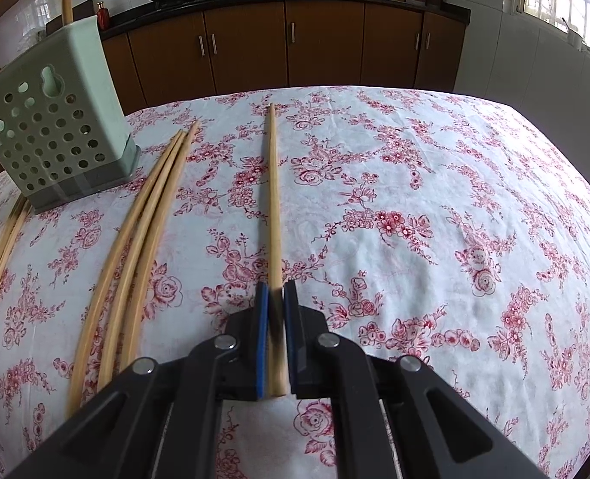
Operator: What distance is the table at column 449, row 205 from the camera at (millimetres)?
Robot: 172 millimetres
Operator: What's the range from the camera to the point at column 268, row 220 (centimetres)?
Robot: 16.0 centimetres
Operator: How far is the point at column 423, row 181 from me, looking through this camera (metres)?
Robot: 0.187 metres
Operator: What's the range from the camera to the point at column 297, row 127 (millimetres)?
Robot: 231 millimetres
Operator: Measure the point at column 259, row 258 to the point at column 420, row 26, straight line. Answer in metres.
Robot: 1.627 metres
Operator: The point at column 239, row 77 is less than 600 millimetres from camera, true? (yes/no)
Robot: no
